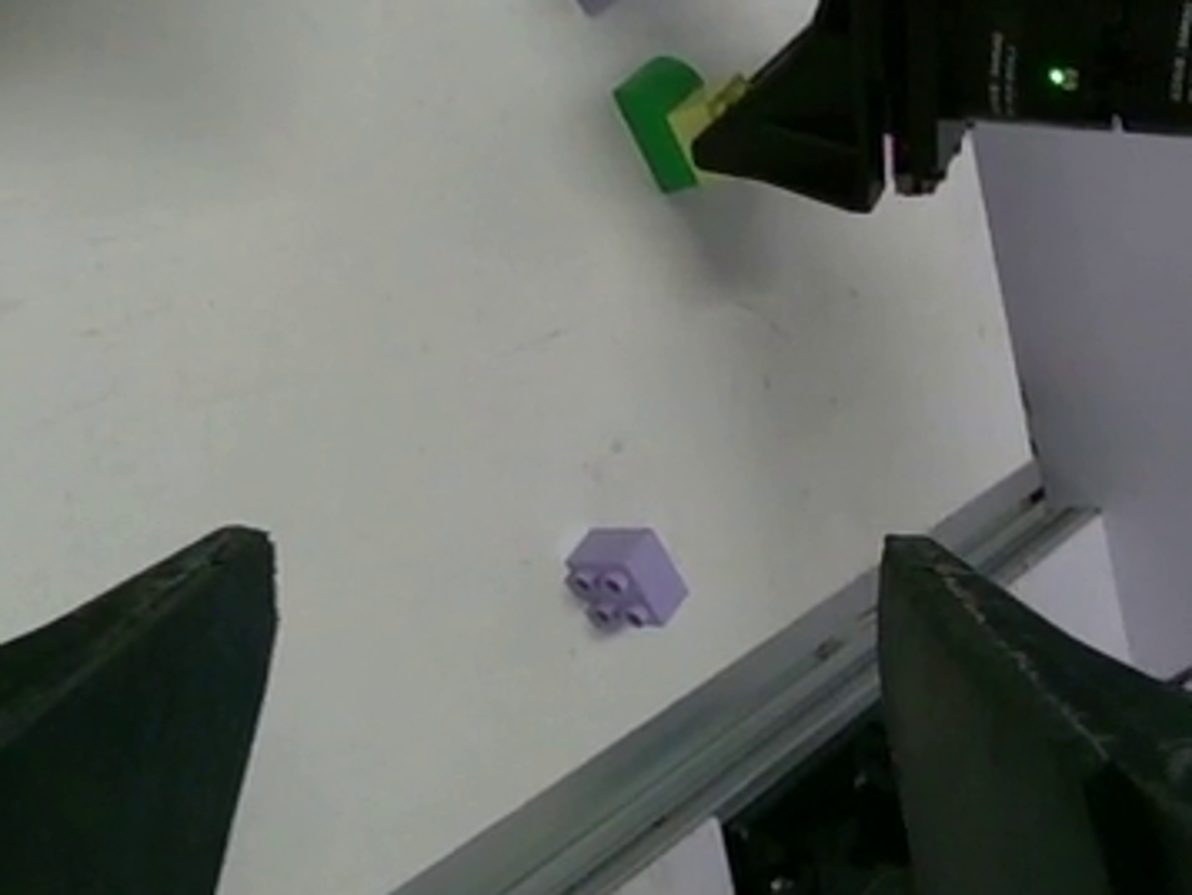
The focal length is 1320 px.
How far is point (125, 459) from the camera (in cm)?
36.8
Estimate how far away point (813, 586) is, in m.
0.599
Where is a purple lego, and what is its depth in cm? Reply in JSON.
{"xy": [622, 569], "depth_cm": 47.3}
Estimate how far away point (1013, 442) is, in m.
0.748
